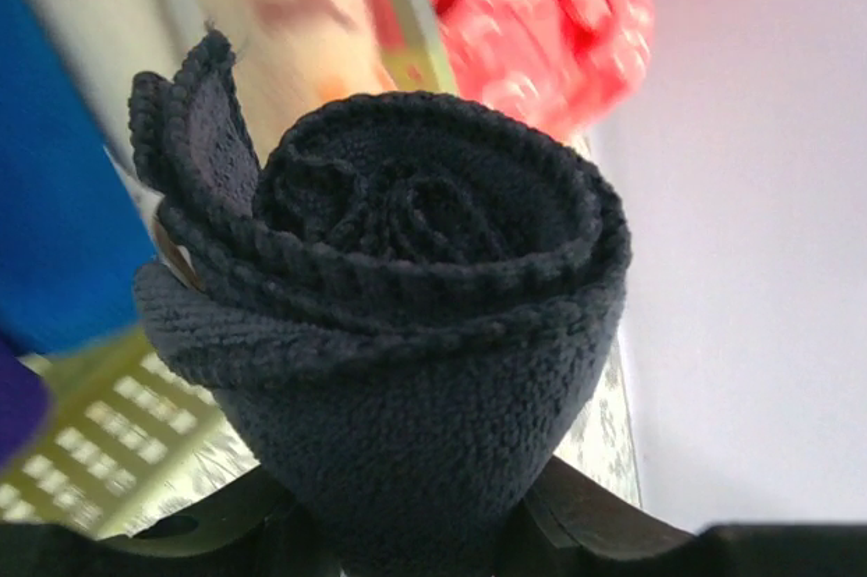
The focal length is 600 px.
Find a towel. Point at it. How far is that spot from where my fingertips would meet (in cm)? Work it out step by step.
Where the fingertips would meet: at (418, 409), depth ≈ 14.9 cm
Towel: at (390, 332), depth ≈ 6.5 cm
Forward = object depth − fingertip depth = 6.5 − 14.9 = -8.4 cm
Right of the fingertips ≈ -0.2 cm
Down from the fingertips ≈ -1.9 cm
Total distance = √(forward² + right² + down²) = √((-8.4)² + (-0.2)² + (-1.9)²) = 8.6 cm
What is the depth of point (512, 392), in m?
0.071
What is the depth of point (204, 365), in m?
0.069
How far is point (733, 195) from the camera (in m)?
0.534
